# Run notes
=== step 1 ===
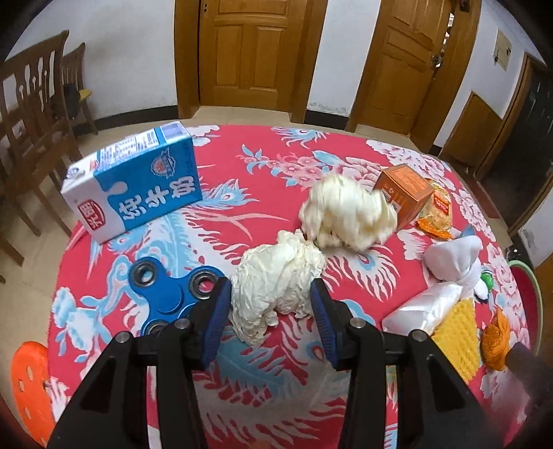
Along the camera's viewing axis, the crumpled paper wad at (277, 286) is 10.6 centimeters out.
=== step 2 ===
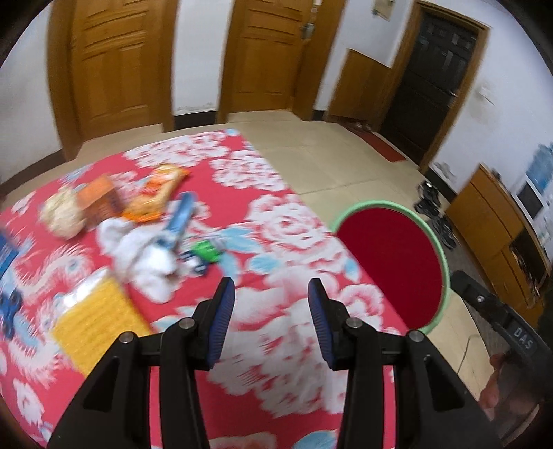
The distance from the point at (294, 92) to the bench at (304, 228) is 221.6 centimeters.
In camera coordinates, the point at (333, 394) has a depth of 13.6 centimeters.
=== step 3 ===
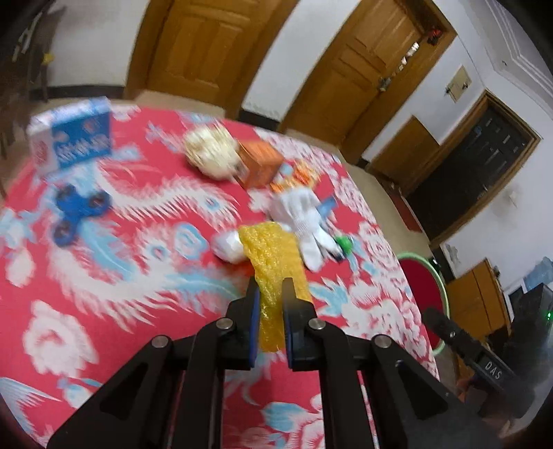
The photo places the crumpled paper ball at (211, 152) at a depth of 21.0 centimeters.
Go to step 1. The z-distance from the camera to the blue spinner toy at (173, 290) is 11.7 centimeters.
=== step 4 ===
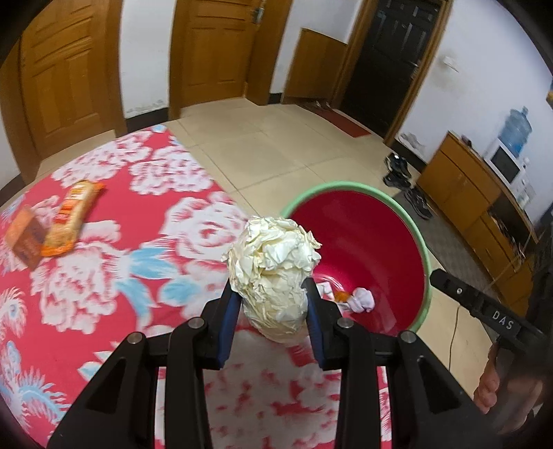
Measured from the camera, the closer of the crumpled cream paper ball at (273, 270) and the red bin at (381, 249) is the crumpled cream paper ball.
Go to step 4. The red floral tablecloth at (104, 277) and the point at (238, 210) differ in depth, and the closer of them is the red floral tablecloth at (104, 277).
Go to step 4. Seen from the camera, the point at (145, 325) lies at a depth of 12.6 centimeters.
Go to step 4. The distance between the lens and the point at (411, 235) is 28.8 centimeters.
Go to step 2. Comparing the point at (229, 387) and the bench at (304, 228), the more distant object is the bench at (304, 228).
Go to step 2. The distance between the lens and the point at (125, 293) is 15.8 centimeters.
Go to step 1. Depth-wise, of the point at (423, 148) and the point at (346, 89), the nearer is the point at (346, 89).
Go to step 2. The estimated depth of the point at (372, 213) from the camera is 36.1 centimeters.
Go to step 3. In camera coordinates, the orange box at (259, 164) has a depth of 22.7 centimeters.
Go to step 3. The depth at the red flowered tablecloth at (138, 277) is 14.1 centimeters.
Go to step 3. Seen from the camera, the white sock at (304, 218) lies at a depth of 20.8 centimeters.
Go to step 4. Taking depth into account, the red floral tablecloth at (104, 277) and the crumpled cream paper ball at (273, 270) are 15.4 centimeters apart.
